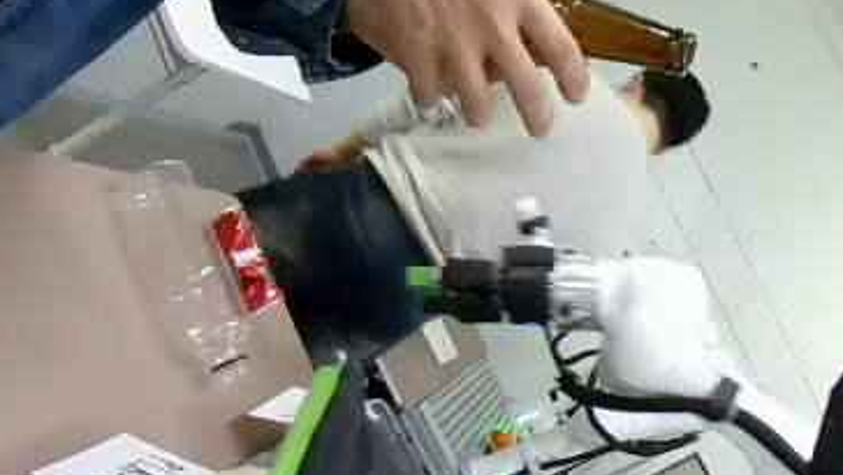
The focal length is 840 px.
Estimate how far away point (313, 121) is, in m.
3.64
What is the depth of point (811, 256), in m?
3.59
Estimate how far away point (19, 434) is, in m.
0.52
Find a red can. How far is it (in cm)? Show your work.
Pixel: (242, 262)
Edges: (224, 211), (266, 309)
Apparent size = √((266 - 224)² + (309 - 211)²) = 107 px
True size ≈ 13.4 cm
Distance = focal length × true size / apparent size = 840 × 13.4 / 107 = 105.2 cm
